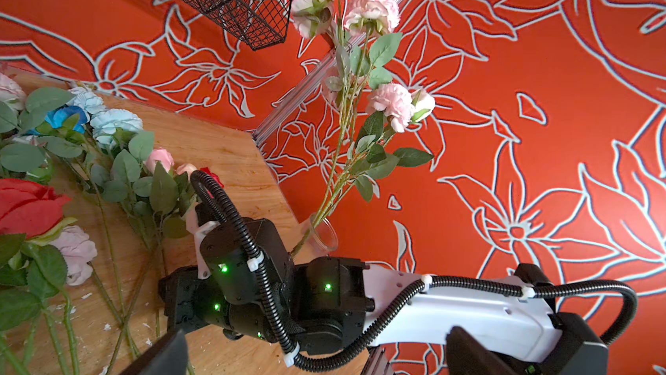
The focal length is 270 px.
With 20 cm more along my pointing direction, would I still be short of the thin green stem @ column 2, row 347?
nope
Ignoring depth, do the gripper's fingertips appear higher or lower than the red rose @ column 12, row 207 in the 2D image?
The gripper's fingertips are lower in the 2D image.
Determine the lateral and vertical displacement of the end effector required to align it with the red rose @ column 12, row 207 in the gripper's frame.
Move 10.5 in left and 1.3 in down.
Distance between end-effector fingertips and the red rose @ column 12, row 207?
12.1 in.
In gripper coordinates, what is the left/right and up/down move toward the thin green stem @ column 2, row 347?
You'd move 10.4 in left and 5.0 in down.
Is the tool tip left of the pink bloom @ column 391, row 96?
yep
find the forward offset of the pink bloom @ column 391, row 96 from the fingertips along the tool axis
13.7 in.
